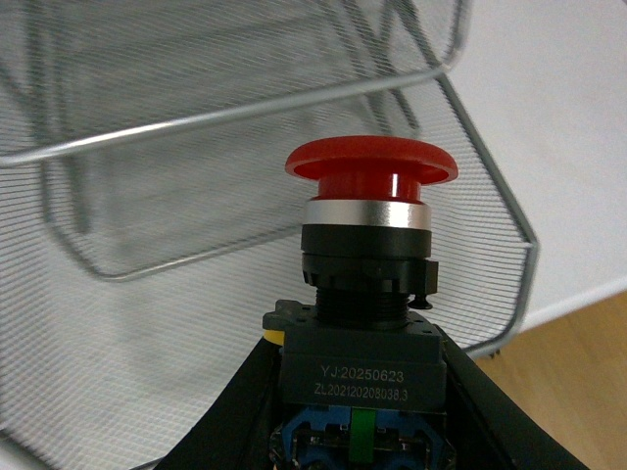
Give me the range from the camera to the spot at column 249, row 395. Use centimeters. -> About 7.2cm.
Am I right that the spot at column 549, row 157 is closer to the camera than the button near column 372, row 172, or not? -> No.
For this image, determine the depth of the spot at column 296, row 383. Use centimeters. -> About 7.3cm.
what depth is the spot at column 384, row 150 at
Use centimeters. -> About 7.6cm.
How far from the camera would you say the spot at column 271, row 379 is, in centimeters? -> About 7.7cm.
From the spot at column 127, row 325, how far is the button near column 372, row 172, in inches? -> About 8.6in.
